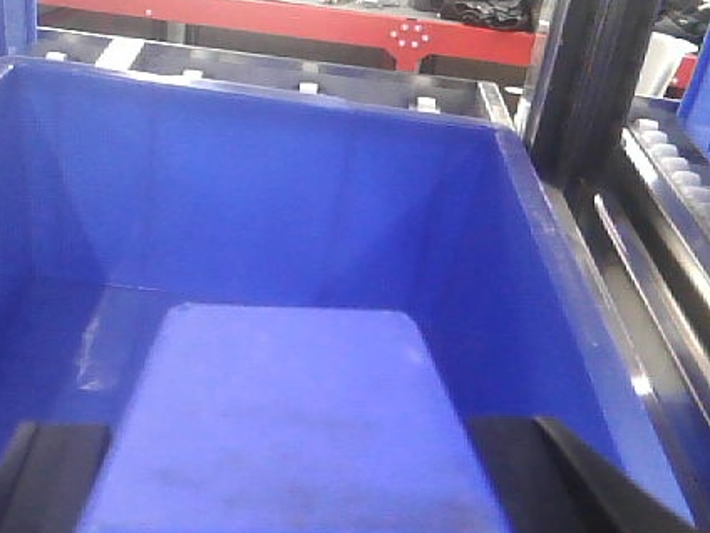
lens-to-point (489,163) distance - 56.2 centimeters
point (463,434) depth from viewpoint - 9.3 centimeters
point (452,367) z-depth - 57.6 centimeters
point (613,292) camera range - 79.7 centimeters
